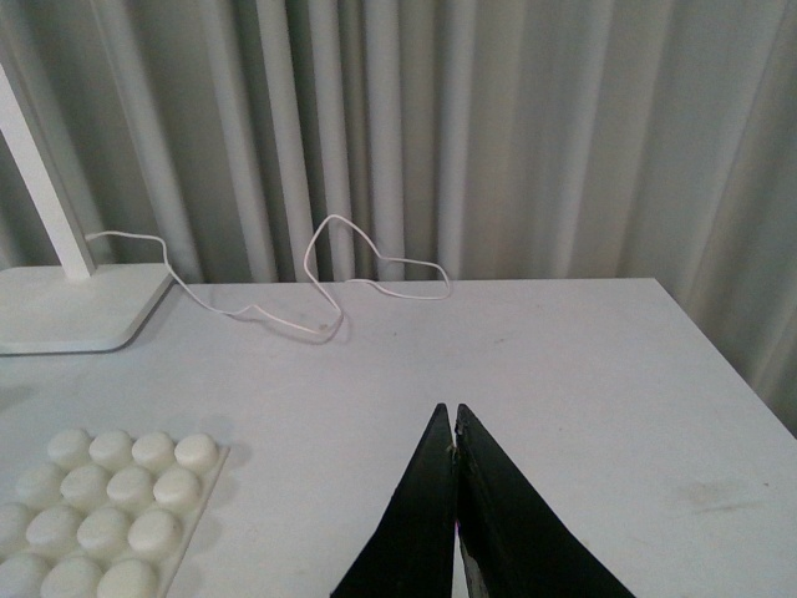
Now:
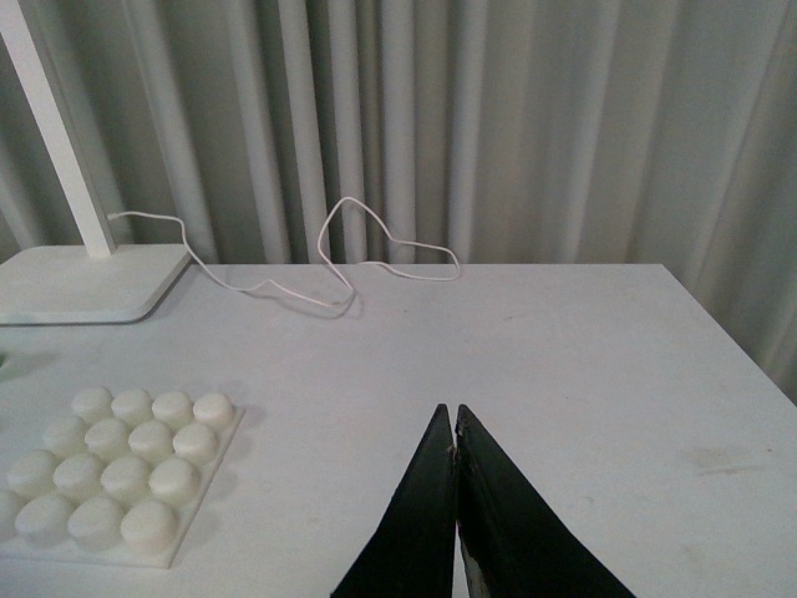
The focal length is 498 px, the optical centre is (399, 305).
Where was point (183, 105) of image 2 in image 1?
[161, 121]
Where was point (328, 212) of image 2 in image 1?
[314, 229]
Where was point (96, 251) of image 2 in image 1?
[74, 272]
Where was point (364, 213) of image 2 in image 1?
[351, 231]
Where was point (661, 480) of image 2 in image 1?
[658, 519]
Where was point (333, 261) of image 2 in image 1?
[320, 279]
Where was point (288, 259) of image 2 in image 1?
[274, 277]
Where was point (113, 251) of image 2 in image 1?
[93, 272]
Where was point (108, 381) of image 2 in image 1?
[87, 418]
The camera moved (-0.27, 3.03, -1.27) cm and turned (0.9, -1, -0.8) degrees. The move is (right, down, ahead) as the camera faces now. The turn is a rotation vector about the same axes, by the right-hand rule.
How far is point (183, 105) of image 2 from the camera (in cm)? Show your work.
Same point in image 1: (161, 121)
Lens distortion: small
With the camera's turn undone = (161, 121) rotated by (-0.9, 1, 0.8) degrees = (175, 128)
Shift in y = 128 - 105 = 23 px
Pixels from centre = 128 - 305 = -177 px
Depth = (focal length * move down - pixels from centre * move ahead) / shift = (498 * 3.03 - (-177) * (-1.27)) / 23 = (1508.94 - 224.79) / 23 = 1284.15 / 23 = 55.8 cm
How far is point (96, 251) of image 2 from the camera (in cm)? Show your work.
Same point in image 1: (74, 272)
Lens distortion: small
With the camera's turn undone = (74, 272) rotated by (-0.9, 1, 0.8) degrees = (87, 276)
Shift in y = 276 - 251 = 25 px
Pixels from centre = 276 - 305 = -29 px
Depth = (focal length * move down - pixels from centre * move ahead) / shift = (498 * 3.03 - (-29) * (-1.27)) / 25 = (1508.94 - 36.83) / 25 = 1472.11 / 25 = 58.9 cm
